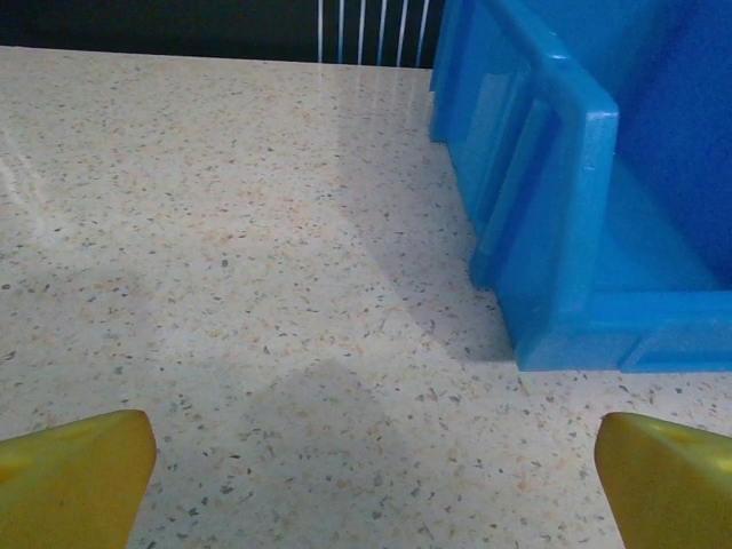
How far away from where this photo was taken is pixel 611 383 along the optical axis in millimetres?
197

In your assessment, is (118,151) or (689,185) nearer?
(689,185)

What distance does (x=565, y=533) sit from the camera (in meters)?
0.154

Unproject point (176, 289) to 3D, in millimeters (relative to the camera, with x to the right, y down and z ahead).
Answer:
(-90, 8, 212)

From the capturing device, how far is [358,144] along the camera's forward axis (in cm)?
31.0

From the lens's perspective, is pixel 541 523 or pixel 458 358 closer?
pixel 541 523

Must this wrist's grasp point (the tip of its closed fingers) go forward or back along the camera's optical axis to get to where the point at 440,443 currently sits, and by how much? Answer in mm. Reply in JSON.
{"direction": "forward", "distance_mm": 79}

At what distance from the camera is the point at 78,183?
0.851 ft

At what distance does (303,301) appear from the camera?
0.214 metres

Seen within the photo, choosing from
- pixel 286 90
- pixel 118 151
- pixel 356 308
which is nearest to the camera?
pixel 356 308

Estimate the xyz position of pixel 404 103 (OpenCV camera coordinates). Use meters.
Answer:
(0.031, -0.137, 0.356)

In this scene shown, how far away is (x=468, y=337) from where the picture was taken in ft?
0.679

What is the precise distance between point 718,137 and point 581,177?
17.3cm

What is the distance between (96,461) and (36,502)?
1.3 centimetres

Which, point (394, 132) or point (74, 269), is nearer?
point (74, 269)

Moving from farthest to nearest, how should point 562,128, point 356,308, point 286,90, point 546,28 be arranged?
1. point 286,90
2. point 356,308
3. point 546,28
4. point 562,128

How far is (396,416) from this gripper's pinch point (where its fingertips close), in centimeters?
8.9

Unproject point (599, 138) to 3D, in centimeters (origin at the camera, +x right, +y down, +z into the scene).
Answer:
(6.9, -4.0, 13.0)

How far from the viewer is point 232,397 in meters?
0.178

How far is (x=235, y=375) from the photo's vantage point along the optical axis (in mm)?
185

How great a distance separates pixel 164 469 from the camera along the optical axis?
0.158 meters

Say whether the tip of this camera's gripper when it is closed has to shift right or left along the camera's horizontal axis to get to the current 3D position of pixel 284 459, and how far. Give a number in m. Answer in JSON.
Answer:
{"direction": "left", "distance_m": 0.031}

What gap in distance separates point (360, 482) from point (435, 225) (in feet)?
0.487

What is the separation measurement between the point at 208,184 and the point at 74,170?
0.082m

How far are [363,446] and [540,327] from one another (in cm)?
7.9

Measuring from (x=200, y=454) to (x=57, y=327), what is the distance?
0.299 feet

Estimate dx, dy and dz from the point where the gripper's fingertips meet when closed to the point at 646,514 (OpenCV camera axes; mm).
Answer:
(48, 8, -16)
